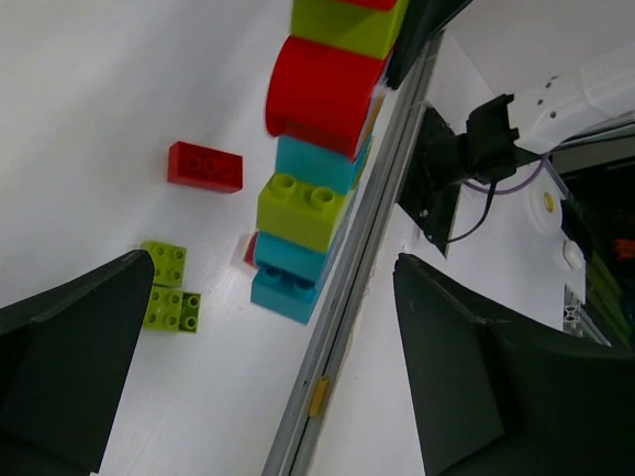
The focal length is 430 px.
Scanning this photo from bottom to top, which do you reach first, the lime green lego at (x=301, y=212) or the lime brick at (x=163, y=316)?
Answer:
The lime brick
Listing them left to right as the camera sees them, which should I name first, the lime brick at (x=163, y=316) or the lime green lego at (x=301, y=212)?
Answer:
The lime brick
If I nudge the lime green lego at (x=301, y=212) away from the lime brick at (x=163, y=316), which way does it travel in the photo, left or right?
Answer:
Right
